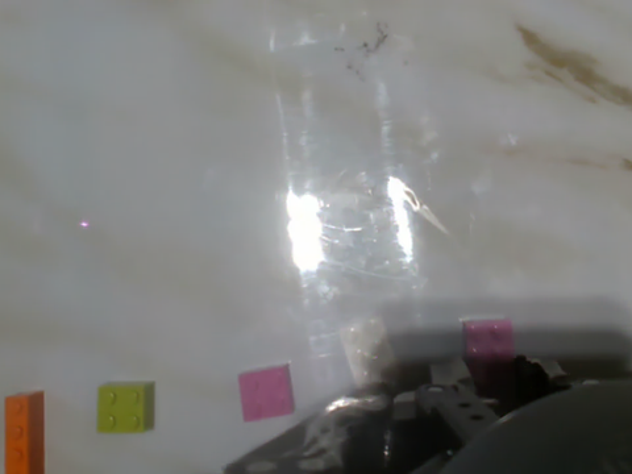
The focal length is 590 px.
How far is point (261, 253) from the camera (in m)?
0.22
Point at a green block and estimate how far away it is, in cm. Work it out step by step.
Pixel: (125, 396)
Opposite edges: (126, 382), (126, 432)
Apparent span = 432 - 382 = 50 px
Real span ~ 1.7 cm
Depth = focal length * real span / apparent span = 590 * 1.7 / 50 = 20.1 cm
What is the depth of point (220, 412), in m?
0.21
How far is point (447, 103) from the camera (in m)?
0.22
